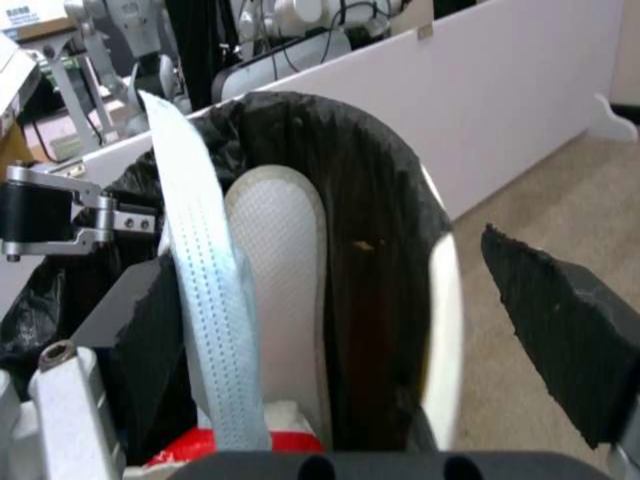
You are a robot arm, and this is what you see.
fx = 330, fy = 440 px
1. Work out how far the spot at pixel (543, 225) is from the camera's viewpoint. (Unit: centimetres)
85.0 cm
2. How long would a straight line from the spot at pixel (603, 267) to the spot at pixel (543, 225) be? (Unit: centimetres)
16.5 cm
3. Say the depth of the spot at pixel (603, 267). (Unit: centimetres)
70.6 cm
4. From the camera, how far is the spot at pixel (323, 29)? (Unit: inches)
46.7 in
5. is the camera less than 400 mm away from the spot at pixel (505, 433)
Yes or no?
No
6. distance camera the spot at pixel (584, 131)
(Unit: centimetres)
113.0 cm
